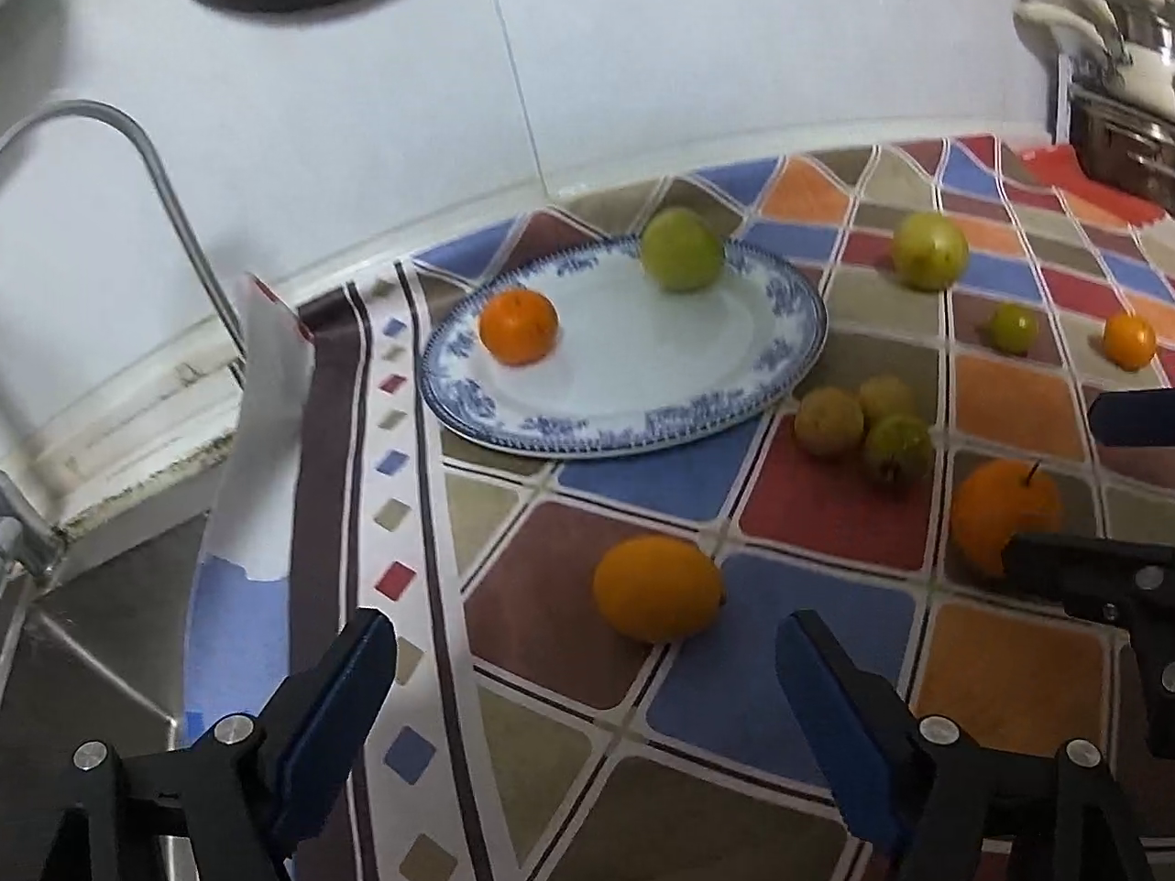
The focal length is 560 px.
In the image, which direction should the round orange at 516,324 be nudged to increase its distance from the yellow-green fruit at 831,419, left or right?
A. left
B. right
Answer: A
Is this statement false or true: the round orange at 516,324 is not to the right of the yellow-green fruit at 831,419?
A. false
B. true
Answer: B
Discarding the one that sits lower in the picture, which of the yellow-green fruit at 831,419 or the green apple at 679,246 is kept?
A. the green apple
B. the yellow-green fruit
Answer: A
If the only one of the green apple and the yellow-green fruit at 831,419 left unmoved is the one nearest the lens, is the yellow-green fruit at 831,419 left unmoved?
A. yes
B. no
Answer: A
